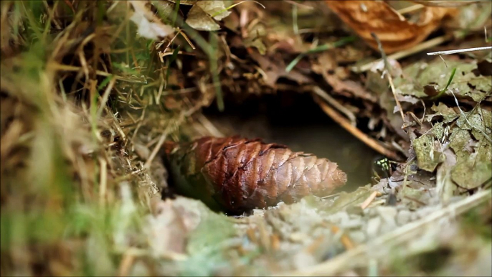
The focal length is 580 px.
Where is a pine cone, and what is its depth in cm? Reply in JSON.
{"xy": [248, 172], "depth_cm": 25.2}
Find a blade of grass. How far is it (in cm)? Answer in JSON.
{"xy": [215, 70], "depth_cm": 29.5}
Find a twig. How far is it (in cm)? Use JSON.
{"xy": [404, 52], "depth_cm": 30.4}
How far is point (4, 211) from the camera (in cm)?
19.8
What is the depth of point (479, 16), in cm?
30.1
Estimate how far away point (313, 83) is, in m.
0.310
